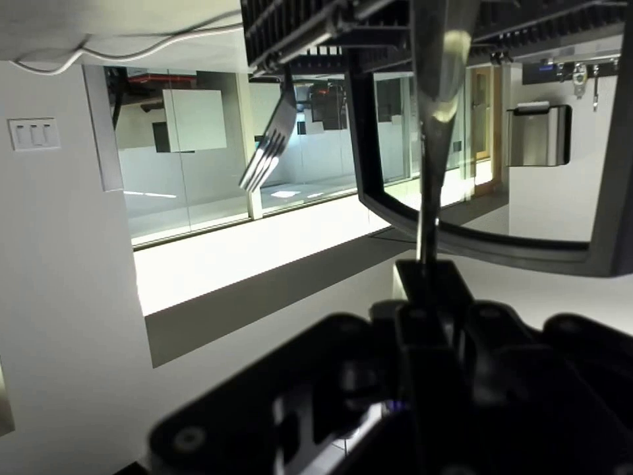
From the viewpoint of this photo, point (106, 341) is 2131mm away.
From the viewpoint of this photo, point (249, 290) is 3202mm away.
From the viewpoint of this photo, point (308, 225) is 4526mm away.
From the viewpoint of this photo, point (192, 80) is 4409mm away.
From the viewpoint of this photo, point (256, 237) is 4377mm away.
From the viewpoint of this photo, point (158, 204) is 4421mm away.
